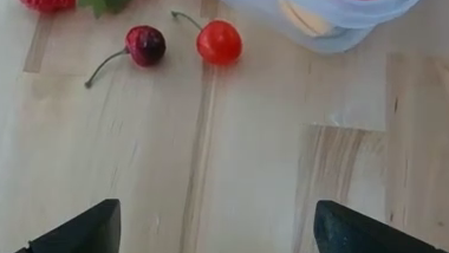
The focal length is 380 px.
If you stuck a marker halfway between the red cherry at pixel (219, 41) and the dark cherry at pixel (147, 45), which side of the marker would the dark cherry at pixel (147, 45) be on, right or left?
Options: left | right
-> left
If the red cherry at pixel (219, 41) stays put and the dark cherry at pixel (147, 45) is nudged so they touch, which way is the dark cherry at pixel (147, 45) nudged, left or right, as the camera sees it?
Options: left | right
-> right
